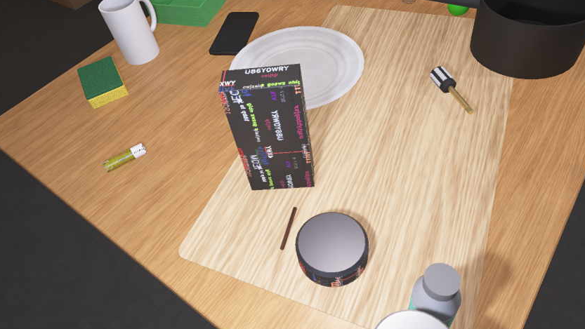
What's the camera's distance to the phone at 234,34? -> The phone at 234,34 sits about 83.4 cm away.
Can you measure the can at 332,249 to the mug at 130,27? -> 57.1 cm
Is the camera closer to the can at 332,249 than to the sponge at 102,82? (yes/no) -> yes
